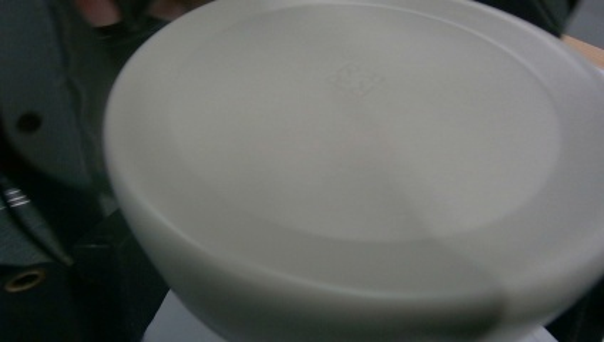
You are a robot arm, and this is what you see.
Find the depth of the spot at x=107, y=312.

6.9 cm

